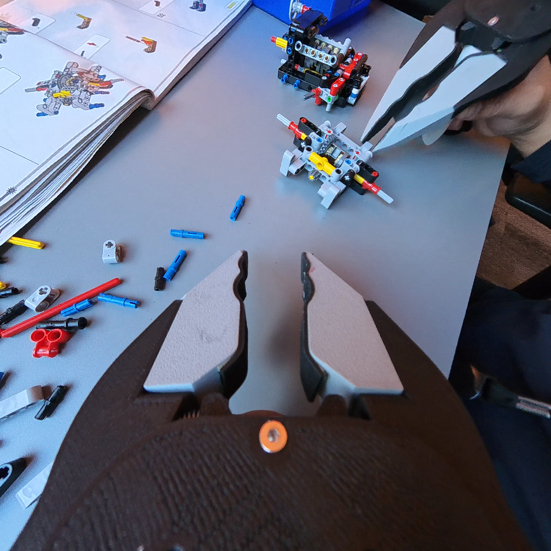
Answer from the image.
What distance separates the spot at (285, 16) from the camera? Close to 12.6 inches.
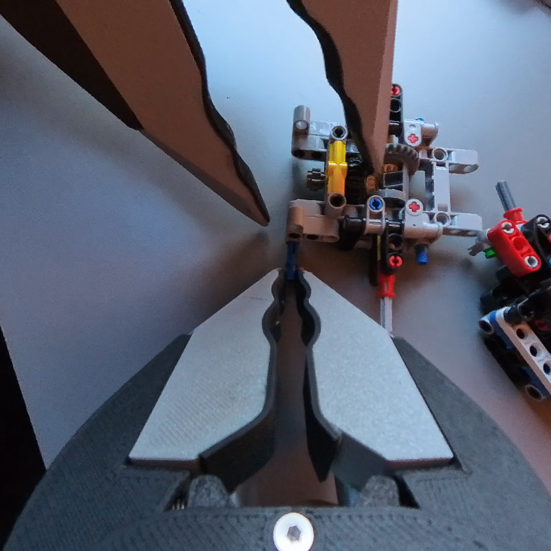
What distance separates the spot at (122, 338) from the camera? Close to 5.8 inches.
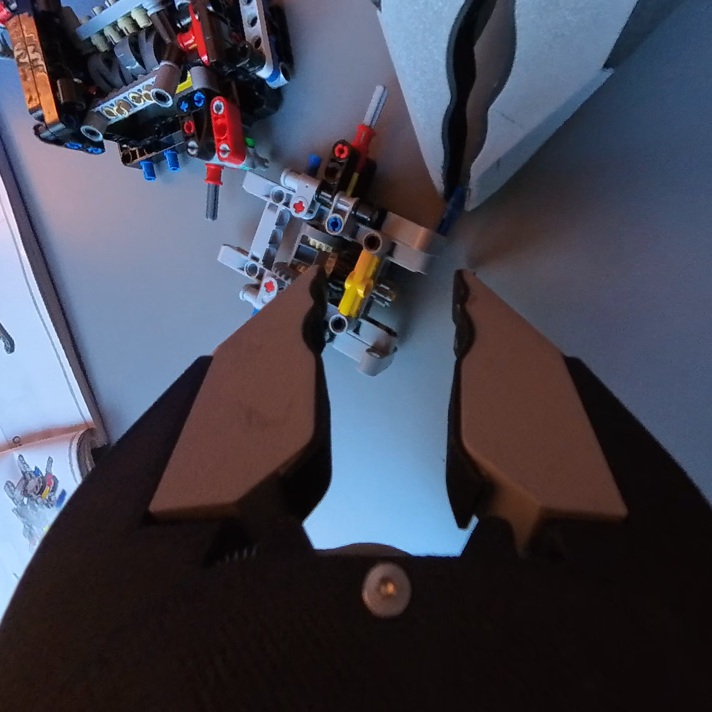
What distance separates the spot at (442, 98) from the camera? Close to 4.1 inches.
